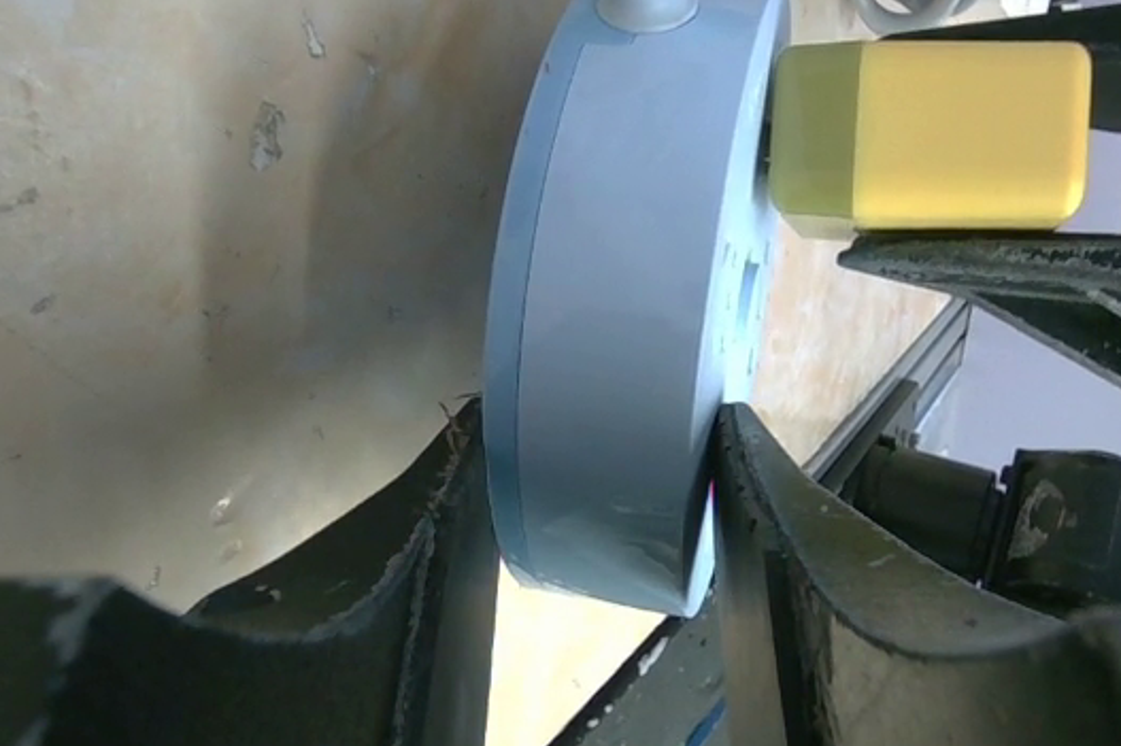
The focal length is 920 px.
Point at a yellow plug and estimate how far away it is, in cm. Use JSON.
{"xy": [932, 132], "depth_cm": 13.7}
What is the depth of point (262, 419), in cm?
13.3
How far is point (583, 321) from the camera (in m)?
0.114
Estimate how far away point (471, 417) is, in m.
0.133
